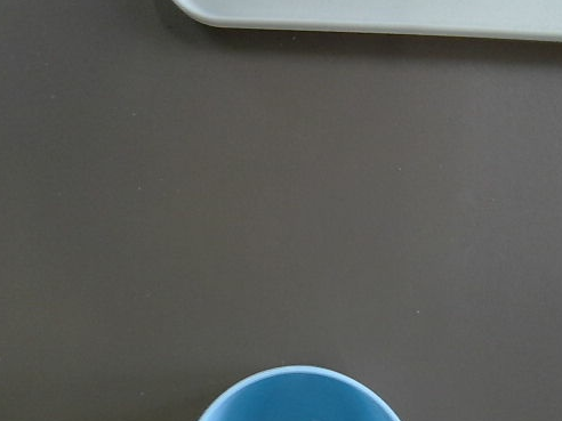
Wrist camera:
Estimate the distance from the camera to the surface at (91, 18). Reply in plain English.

The camera is 283 mm from the surface at (91, 18).

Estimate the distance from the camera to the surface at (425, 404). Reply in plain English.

The camera is 240 mm from the surface at (425, 404).

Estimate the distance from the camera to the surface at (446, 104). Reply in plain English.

The camera is 262 mm from the surface at (446, 104).

